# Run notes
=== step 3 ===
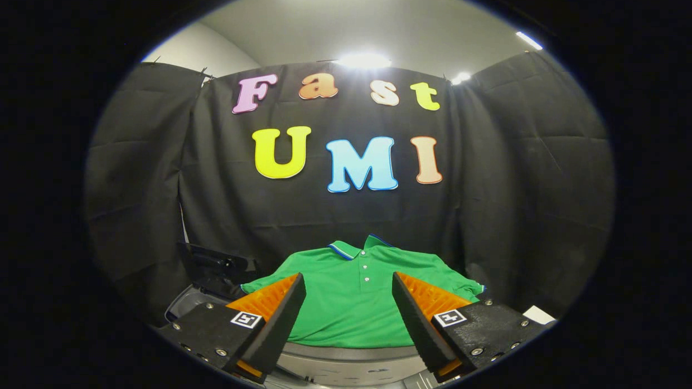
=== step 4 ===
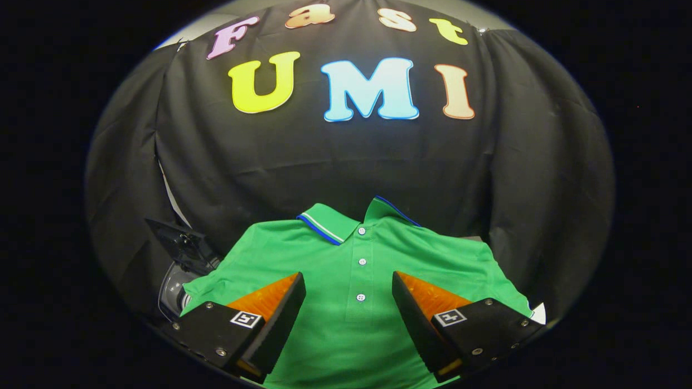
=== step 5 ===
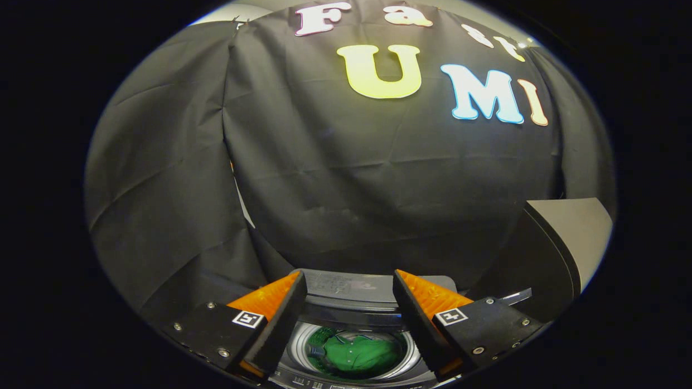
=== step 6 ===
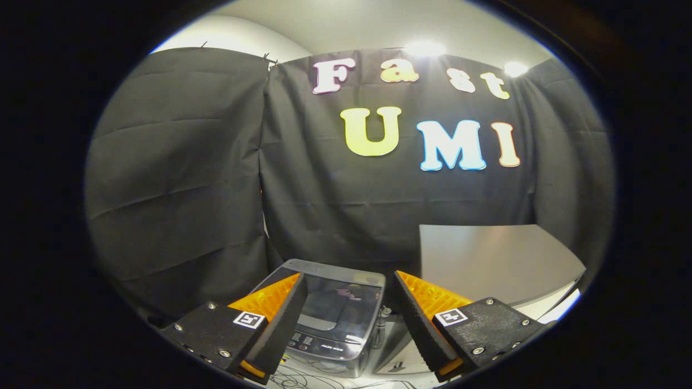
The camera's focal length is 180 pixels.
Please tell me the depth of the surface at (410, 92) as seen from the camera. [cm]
roughly 85.1cm
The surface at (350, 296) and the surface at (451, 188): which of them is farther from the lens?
the surface at (451, 188)
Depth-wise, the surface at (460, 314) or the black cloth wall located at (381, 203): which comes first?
the surface at (460, 314)
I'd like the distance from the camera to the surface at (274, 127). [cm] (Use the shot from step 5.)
roughly 57.1cm
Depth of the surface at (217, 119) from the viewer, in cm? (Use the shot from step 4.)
roughly 59.7cm
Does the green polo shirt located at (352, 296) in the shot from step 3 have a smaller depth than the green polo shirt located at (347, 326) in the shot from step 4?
no
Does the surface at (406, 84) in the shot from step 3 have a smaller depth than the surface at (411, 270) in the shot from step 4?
no
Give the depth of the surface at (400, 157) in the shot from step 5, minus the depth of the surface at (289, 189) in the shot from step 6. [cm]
-30.0cm
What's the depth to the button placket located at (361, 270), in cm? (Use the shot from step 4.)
roughly 19.9cm
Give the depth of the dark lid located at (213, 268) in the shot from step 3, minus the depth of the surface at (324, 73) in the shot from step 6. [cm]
-50.0cm
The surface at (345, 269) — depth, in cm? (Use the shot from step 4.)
roughly 20.2cm
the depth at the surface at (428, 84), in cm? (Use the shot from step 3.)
roughly 89.0cm
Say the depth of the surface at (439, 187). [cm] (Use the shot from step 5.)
roughly 65.1cm
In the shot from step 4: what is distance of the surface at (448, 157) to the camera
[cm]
roughly 66.6cm
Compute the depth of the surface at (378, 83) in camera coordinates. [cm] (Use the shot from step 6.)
roughly 88.8cm
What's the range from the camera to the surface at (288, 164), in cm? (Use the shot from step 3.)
roughly 92.5cm
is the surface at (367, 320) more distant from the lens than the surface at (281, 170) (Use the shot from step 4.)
no
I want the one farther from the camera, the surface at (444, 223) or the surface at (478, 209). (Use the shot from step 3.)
the surface at (444, 223)
